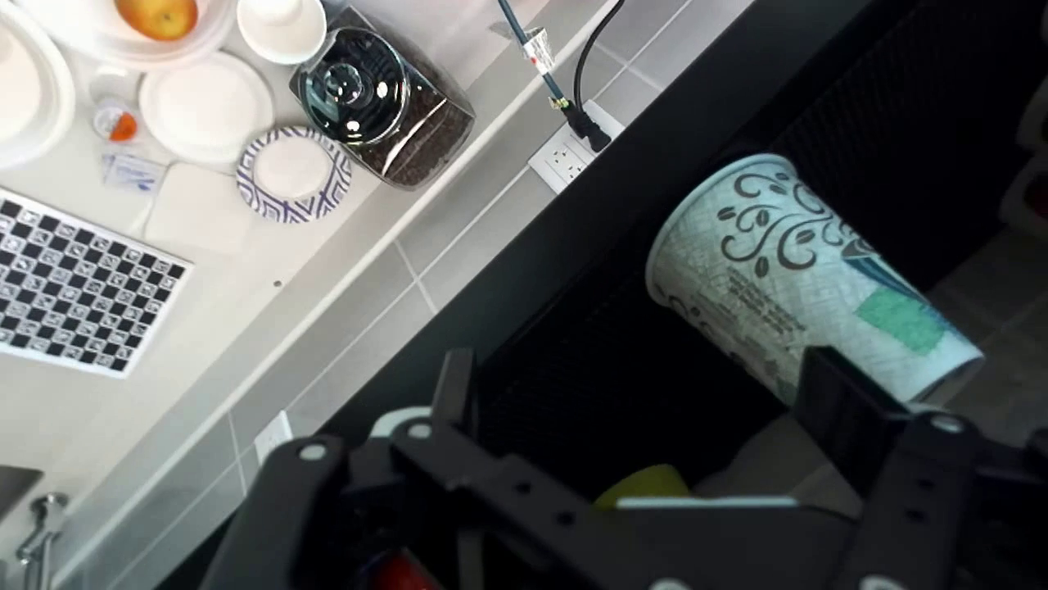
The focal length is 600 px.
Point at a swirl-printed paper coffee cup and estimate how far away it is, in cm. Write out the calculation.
Location: (765, 271)
Edges: (747, 369), (869, 246)
Size in pixels = sqrt((869 - 747)**2 + (369 - 246)**2) = 173 px
Real size ~ 6.5 cm
Distance from the camera = focal length * real size / size in pixels = 600 * 6.5 / 173 = 22.5 cm
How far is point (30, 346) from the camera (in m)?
0.789
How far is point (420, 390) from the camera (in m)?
0.296
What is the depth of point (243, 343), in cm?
98.2
